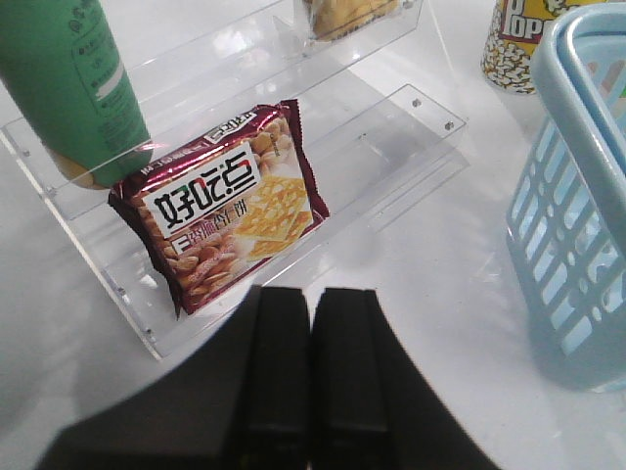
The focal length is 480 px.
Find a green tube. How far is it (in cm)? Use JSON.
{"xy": [64, 75], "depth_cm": 26.0}
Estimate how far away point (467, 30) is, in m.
0.61
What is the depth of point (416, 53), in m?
0.59
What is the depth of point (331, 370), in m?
0.08
